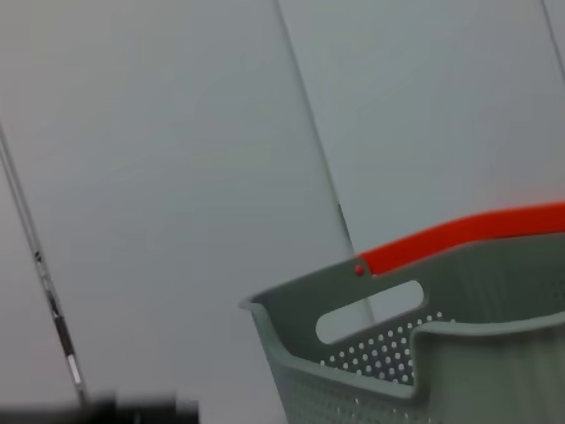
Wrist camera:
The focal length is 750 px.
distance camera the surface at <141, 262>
Roughly 88.3 centimetres

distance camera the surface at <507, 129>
Roughly 66.9 centimetres

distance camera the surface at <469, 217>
Roughly 69.8 centimetres

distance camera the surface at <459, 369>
Roughly 34.6 centimetres

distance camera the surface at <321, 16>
Roughly 87.7 centimetres

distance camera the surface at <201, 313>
Roughly 90.6 centimetres

